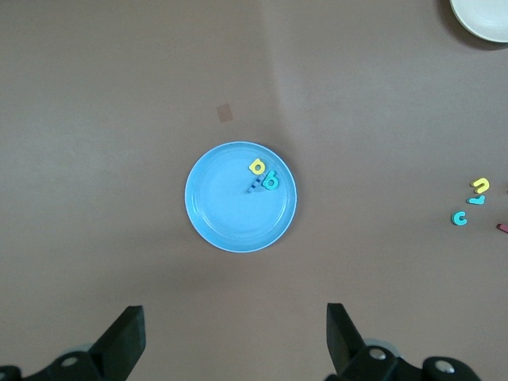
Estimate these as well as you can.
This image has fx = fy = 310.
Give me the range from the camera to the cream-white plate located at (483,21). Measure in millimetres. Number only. 513
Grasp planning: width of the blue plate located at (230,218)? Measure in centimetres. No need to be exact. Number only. 20
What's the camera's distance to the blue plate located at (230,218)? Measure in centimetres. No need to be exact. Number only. 57
